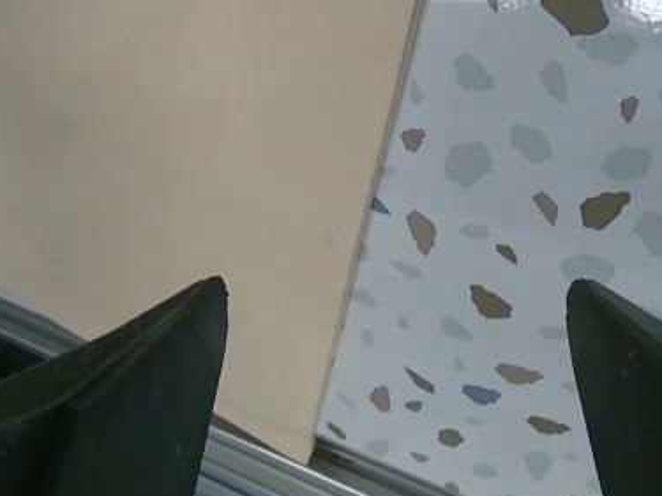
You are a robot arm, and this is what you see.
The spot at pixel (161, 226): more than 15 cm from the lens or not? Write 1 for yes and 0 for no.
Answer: 1
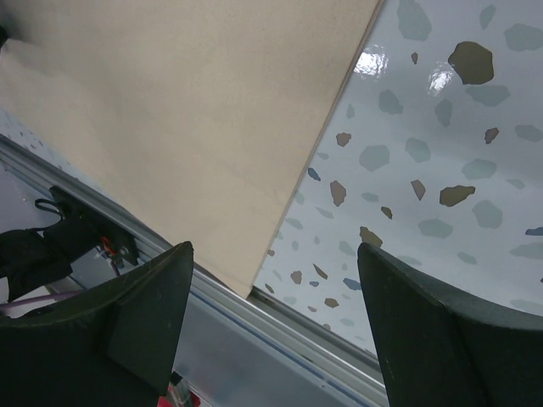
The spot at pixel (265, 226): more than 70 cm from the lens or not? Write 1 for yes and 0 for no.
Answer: 0
